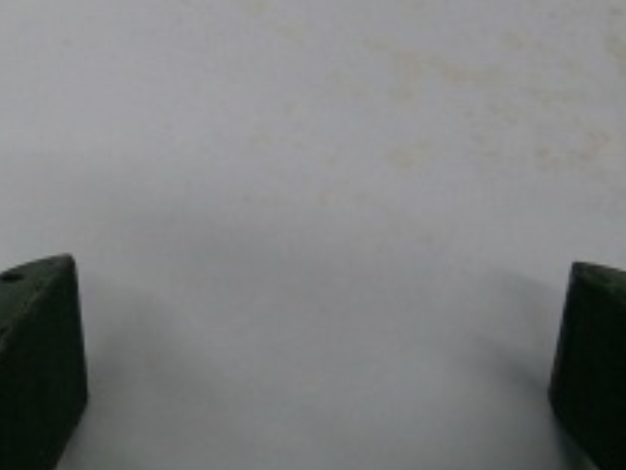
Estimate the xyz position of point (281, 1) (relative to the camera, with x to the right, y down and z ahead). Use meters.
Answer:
(-0.008, -0.053, 0.152)

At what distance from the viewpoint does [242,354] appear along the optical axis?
0.108 m

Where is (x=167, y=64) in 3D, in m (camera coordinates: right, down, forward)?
(-0.031, -0.036, 0.139)

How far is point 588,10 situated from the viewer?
6.15 inches

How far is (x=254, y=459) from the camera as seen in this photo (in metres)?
0.099

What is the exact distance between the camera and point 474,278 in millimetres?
118

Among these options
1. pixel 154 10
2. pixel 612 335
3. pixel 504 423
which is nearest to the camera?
pixel 612 335

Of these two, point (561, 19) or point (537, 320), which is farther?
point (561, 19)

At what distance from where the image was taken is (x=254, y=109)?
0.135 metres

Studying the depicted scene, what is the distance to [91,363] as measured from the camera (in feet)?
0.344

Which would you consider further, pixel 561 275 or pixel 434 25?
pixel 434 25

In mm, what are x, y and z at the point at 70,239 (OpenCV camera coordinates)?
(-44, 1, 116)

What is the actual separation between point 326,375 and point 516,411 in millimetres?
31

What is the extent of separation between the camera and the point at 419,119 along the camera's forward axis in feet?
0.447

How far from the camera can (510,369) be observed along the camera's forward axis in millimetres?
110

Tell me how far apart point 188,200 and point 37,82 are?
1.73 inches

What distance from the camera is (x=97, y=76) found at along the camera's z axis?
0.448 feet

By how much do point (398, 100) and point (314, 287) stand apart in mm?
47

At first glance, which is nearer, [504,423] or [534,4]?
[504,423]

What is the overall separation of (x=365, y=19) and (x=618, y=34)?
0.056m

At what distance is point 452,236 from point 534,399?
0.032 m

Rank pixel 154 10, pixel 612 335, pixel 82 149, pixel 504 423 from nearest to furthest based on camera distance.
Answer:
pixel 612 335 < pixel 504 423 < pixel 82 149 < pixel 154 10

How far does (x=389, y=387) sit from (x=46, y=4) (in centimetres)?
11.3
